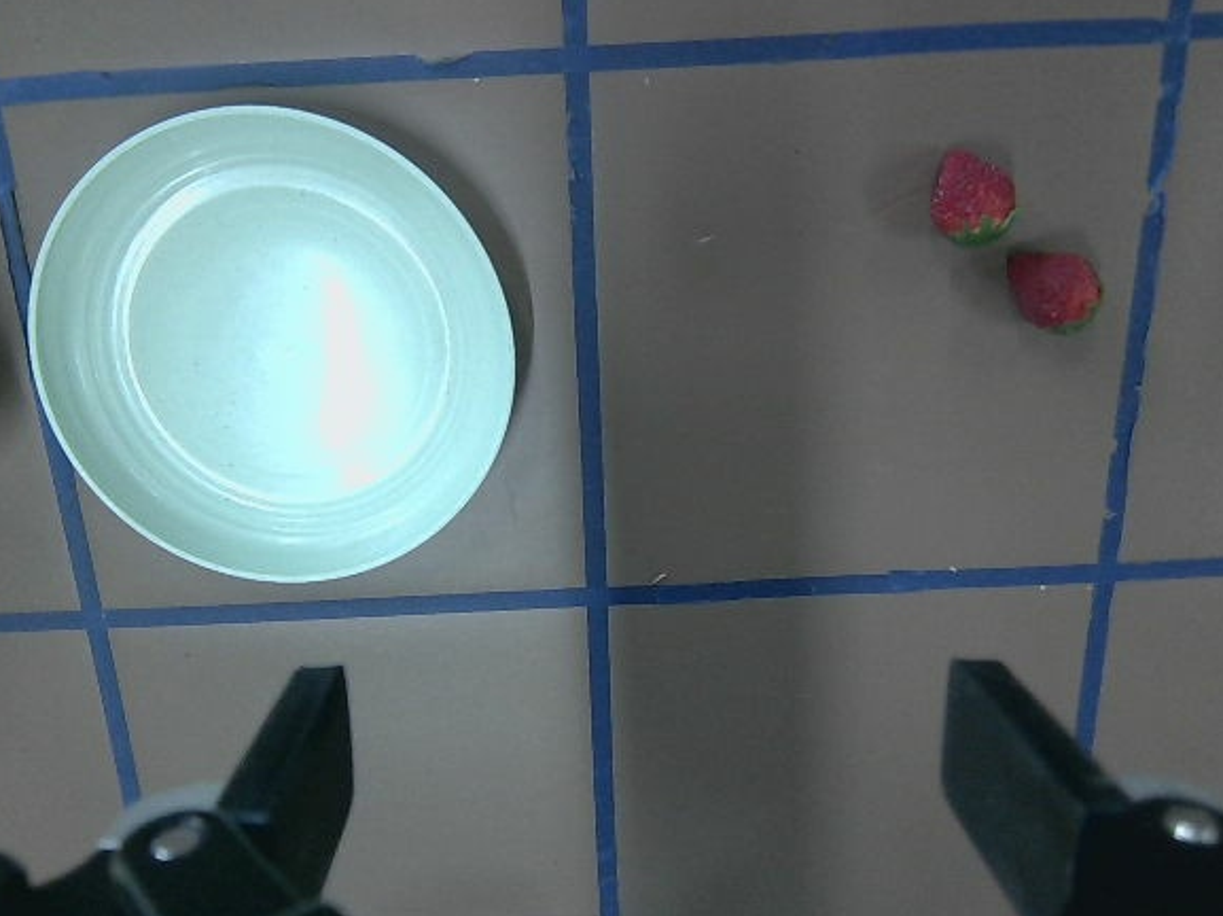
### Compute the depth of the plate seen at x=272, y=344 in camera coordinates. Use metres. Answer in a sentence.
The plate seen at x=272, y=344 sits 0.424 metres from the camera.

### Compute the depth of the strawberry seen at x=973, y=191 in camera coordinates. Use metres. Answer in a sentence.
The strawberry seen at x=973, y=191 sits 0.386 metres from the camera.

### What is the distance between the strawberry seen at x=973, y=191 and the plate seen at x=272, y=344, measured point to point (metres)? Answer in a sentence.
The distance of the strawberry seen at x=973, y=191 from the plate seen at x=272, y=344 is about 0.293 metres.

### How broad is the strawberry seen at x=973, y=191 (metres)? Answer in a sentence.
The real-world width of the strawberry seen at x=973, y=191 is close to 0.033 metres.

